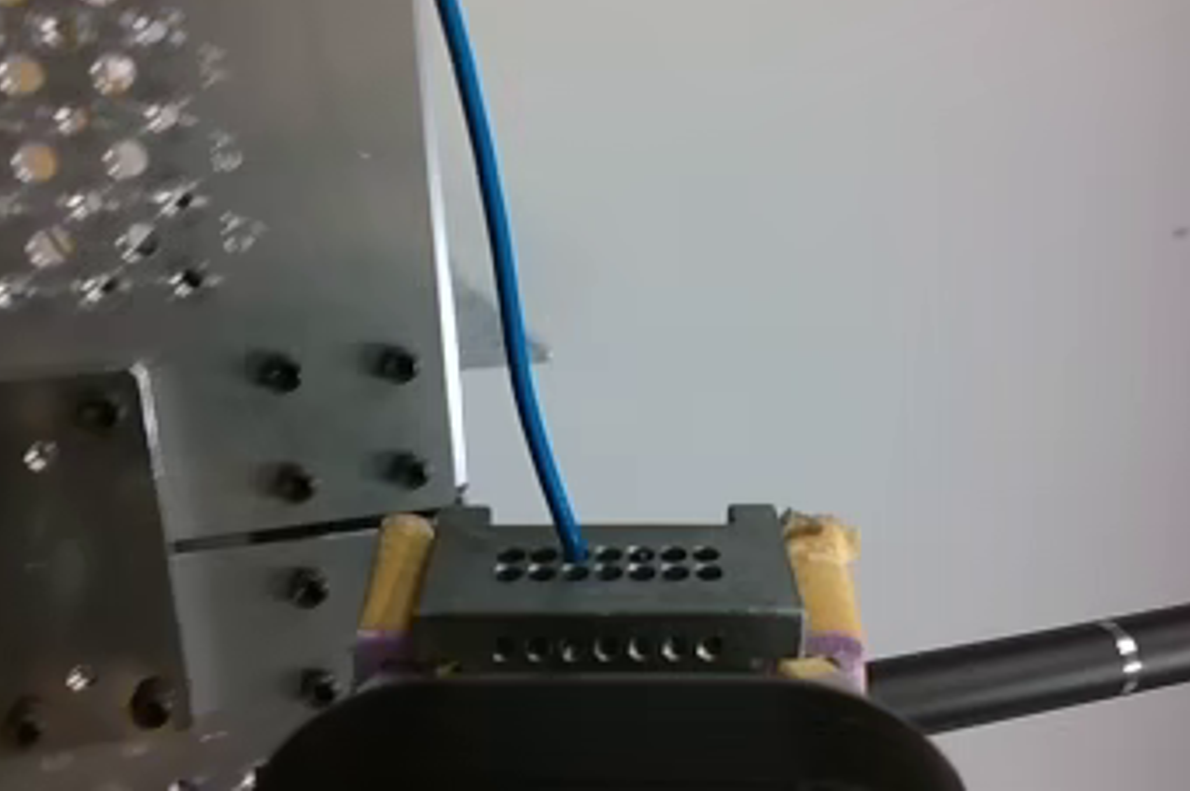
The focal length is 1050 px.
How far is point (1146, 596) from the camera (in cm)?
42.2
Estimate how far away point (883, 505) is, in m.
0.382
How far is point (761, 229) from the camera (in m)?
0.344
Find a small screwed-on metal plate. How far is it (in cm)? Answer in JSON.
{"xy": [61, 621], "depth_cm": 26.7}
